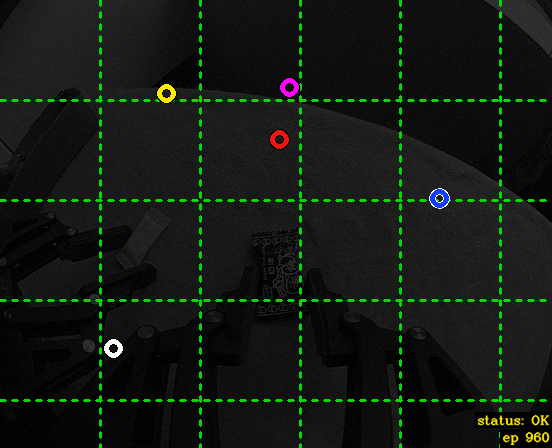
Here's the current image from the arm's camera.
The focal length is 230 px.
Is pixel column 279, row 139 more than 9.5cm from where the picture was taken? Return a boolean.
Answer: True
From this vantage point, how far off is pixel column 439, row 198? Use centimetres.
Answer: 13.4cm.
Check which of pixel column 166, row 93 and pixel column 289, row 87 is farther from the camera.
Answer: Pixel column 289, row 87.
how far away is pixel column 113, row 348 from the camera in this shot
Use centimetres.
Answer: 10.8cm.
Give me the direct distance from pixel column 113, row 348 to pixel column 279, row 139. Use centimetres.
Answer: 20.0cm.
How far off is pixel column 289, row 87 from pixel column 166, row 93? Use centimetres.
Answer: 49.2cm.
